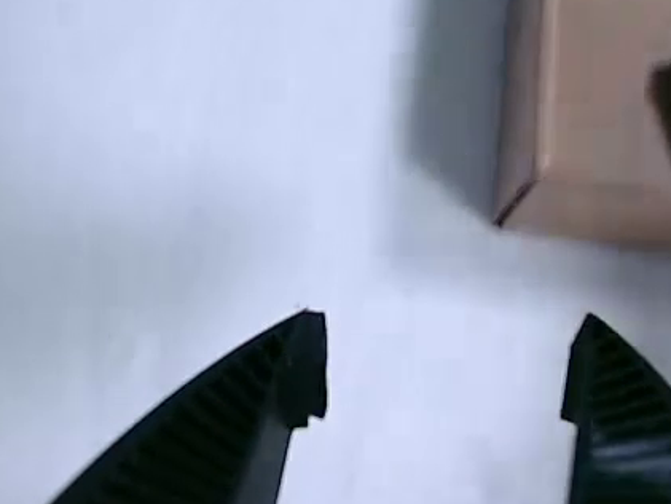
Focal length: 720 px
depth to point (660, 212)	19 cm
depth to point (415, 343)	22 cm
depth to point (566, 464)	21 cm
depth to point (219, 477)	9 cm
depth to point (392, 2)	26 cm
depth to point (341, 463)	21 cm
